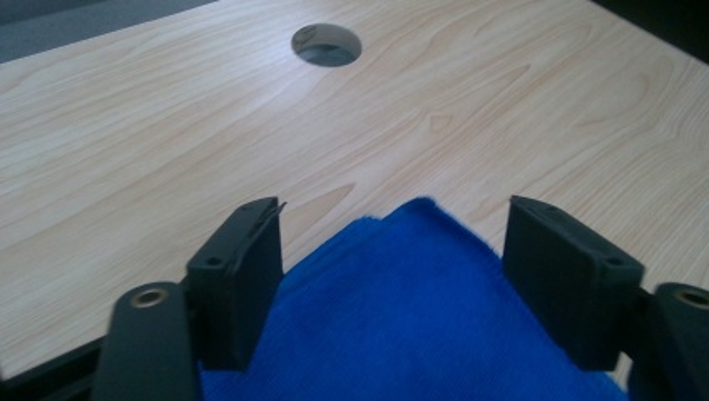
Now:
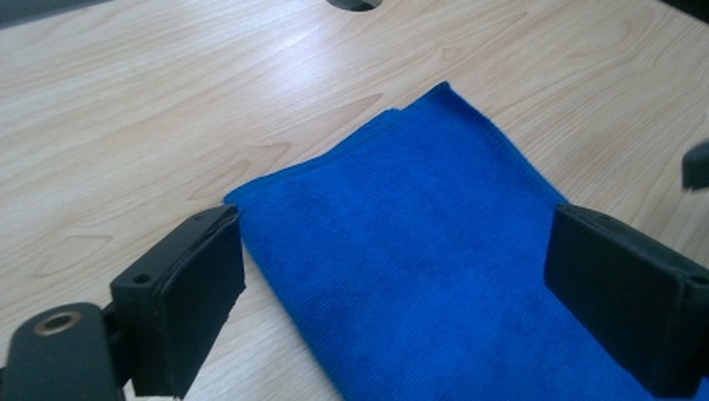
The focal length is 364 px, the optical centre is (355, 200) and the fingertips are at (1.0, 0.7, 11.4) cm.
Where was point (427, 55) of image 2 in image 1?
[412, 126]
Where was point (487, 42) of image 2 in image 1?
[484, 106]
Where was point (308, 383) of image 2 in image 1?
out of view
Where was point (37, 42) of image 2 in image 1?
out of view
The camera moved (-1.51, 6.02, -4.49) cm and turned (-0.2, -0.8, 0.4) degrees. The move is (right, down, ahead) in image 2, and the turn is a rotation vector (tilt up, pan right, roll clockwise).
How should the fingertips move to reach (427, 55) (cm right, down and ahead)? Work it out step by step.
In image 1: (412, 126)
Lens distortion: small
With the camera's turn undone = (412, 126) rotated by (0.2, 0.8, -0.4) degrees = (417, 124)
Disparity in y = 124 - 55 = 69 px
Pixels from centre = 124 - 200 = -76 px
Depth = (focal length × move down - pixels from centre × move ahead) / disparity = (364 × 6.02 - (-76) × (-4.49)) / 69 = (2191.28 - 341.24) / 69 = 1850.04 / 69 = 26.8 cm
Right of the camera = (x - centre x) × depth / focal length = (427 - 355) × 26.8 / 364 = 5.3 cm
Down from the camera = (y - centre y) × depth / focal length = (55 - 200) × 26.8 / 364 = -10.7 cm
From the fingertips = (right, down, depth) - fingertips = (5.3, -10.7, 26.8) - (1.0, 0.7, 11.4) = (4.3, -11.4, 15.4) cm
Is that point where the fingertips would close? no
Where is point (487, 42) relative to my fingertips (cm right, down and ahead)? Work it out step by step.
In image 1: (484, 106)
Lens distortion: small
With the camera's turn undone = (484, 106) rotated by (0.2, 0.8, -0.4) degrees = (489, 103)
Disparity in y = 103 - 42 = 61 px
Pixels from centre = 103 - 200 = -97 px
Depth = (focal length × move down - pixels from centre × move ahead) / disparity = (364 × 6.02 - (-97) × (-4.49)) / 61 = (2191.28 - 435.53) / 61 = 1755.75 / 61 = 28.8 cm
Right of the camera ≈ 10.5 cm
Down from the camera ≈ -12.6 cm
From the fingertips = (right, down, depth) - fingertips = (10.5, -12.6, 28.8) - (1.0, 0.7, 11.4) = (9.5, -13.3, 17.4) cm
Is that point where the fingertips would close? no
